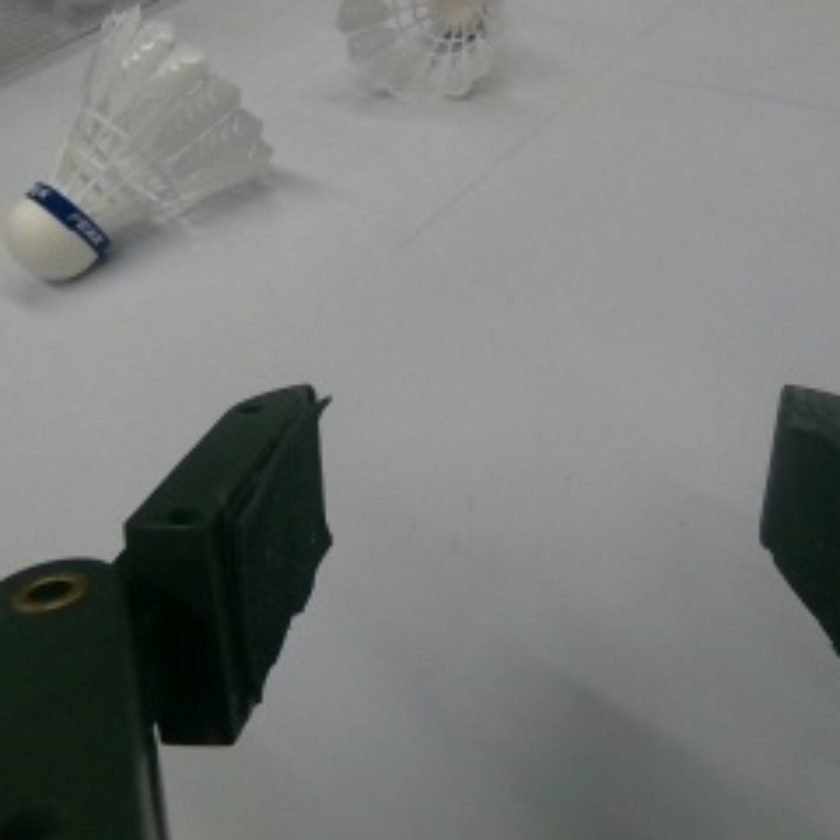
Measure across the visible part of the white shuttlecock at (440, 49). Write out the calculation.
Actual size ≈ 5.3 cm
Edges: (351, 49), (491, 49)
Size in the image = 491 − 351 = 140 px
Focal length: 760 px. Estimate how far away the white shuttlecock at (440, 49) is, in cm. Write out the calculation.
Depth = focal length × actual size / size in the image = 760 × 5.3 / 140 = 28.8 cm
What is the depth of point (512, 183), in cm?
24.4
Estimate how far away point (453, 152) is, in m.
0.262
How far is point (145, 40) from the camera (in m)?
0.222
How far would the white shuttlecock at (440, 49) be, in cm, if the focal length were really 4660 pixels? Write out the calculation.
Depth = focal length × actual size / size in the image = 4660 × 5.3 / 140 = 176.4 cm
